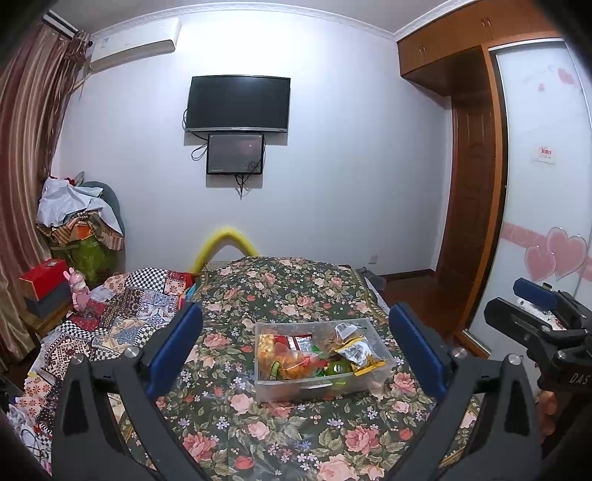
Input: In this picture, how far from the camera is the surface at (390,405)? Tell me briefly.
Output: Depth: 1.0 ft.
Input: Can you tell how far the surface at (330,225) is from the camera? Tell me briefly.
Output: Somewhere near 6.0 ft.
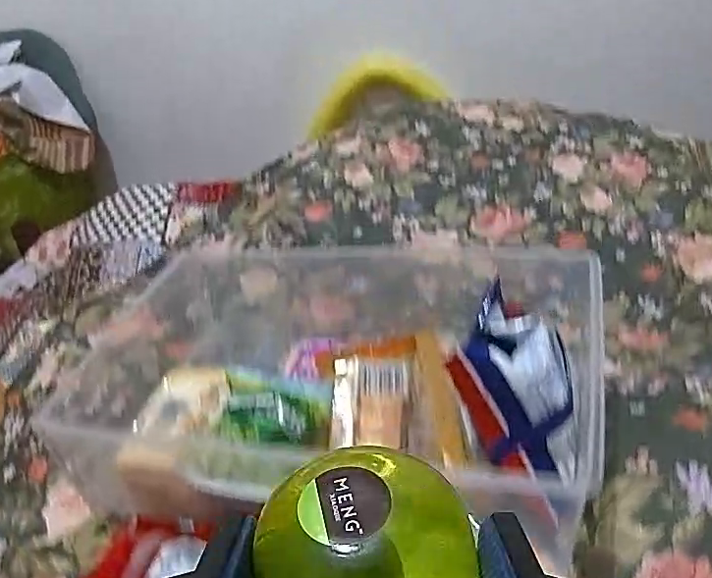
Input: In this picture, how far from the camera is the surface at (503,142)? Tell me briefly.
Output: Depth: 2.3 ft.
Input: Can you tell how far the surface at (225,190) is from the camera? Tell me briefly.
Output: Somewhere near 3.6 ft.
